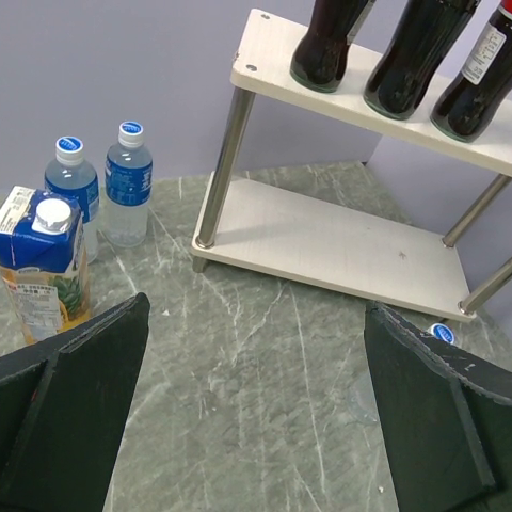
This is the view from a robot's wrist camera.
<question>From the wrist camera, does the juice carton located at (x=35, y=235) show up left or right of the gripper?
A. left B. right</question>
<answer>A</answer>
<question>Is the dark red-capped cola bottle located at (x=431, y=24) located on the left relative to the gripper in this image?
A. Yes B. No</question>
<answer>B</answer>
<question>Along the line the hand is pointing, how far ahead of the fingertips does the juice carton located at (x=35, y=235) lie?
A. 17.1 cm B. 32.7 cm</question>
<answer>A</answer>
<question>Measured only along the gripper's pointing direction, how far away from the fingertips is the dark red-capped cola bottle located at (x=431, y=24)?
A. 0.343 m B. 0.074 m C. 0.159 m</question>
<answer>A</answer>
